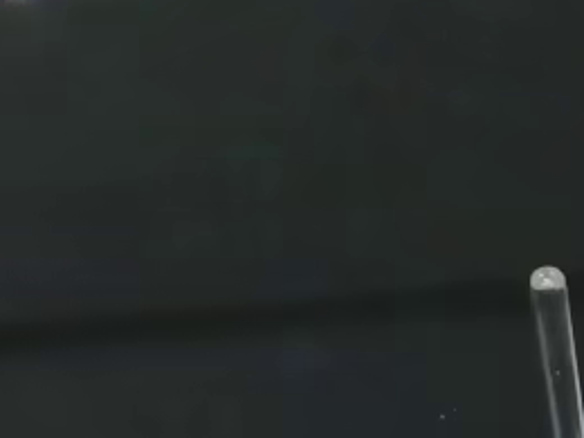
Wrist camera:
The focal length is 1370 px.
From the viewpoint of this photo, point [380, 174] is 70.9 centimetres away.
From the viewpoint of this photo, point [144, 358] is 63.6 centimetres away.
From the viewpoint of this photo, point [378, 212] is 68.8 centimetres away.
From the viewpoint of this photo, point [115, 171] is 73.9 centimetres away.
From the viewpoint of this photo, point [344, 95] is 76.3 centimetres away.
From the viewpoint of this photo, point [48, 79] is 80.8 centimetres away.
